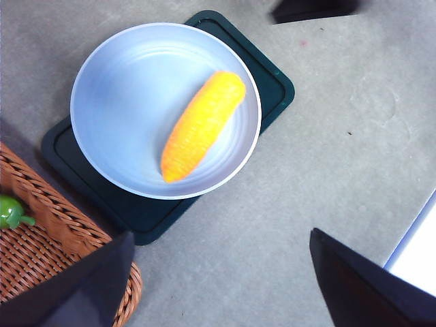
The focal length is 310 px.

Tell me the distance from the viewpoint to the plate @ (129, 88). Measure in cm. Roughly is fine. The plate @ (129, 88) sits about 36 cm away.
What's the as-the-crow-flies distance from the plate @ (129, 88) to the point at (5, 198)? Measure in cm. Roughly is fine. Straight line: 17 cm.
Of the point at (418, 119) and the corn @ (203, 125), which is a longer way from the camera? The point at (418, 119), it's more distant.
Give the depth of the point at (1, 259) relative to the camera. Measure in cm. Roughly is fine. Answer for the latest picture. Estimated at 29 cm.
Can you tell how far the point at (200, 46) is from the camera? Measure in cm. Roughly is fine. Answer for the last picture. 37 cm or so.
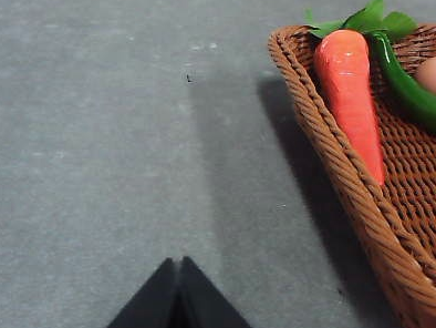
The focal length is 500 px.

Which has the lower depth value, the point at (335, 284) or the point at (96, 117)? Going with the point at (335, 284).
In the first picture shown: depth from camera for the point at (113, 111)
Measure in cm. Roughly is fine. About 35 cm.
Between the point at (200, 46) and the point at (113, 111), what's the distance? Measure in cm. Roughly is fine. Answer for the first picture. I'd say 13 cm.
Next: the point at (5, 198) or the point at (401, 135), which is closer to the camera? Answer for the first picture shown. Should be the point at (5, 198).
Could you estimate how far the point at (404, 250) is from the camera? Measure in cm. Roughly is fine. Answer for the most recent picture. It's roughly 21 cm from the lens.
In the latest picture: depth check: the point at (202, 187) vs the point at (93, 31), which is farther The point at (93, 31) sits farther back.
